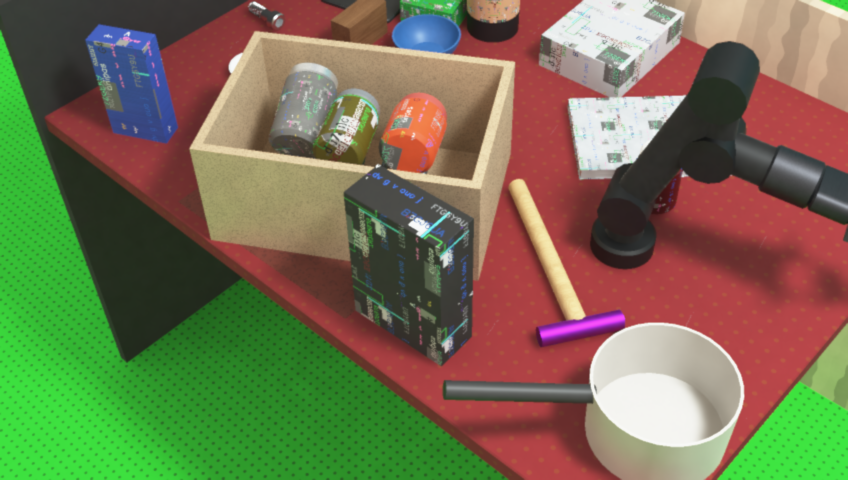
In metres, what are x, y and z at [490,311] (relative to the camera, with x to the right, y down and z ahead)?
(0.087, 0.093, 1.412)

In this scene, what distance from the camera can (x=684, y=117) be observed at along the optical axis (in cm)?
126.5

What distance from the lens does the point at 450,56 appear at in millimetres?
1512

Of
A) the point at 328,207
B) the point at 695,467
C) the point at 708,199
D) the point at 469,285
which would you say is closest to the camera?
the point at 695,467

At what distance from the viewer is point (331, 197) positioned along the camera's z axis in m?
1.396

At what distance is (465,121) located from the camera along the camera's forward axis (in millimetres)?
1580

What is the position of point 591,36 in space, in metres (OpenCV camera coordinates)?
(0.266, -0.324, 1.720)

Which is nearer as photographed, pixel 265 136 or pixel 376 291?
pixel 376 291

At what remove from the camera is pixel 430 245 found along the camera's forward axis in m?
1.203

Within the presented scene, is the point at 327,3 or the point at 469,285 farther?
the point at 327,3

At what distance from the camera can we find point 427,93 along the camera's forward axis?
1.558 meters

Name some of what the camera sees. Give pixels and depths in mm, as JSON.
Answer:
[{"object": "jar", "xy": [302, 109], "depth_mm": 1463}]

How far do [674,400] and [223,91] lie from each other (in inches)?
28.22

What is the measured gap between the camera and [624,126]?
163.2 centimetres

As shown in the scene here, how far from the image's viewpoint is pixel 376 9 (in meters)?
1.785

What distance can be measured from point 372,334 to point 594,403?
1.054ft

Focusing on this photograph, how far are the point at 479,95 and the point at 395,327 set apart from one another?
1.237 feet

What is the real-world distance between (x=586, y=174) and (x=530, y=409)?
0.419m
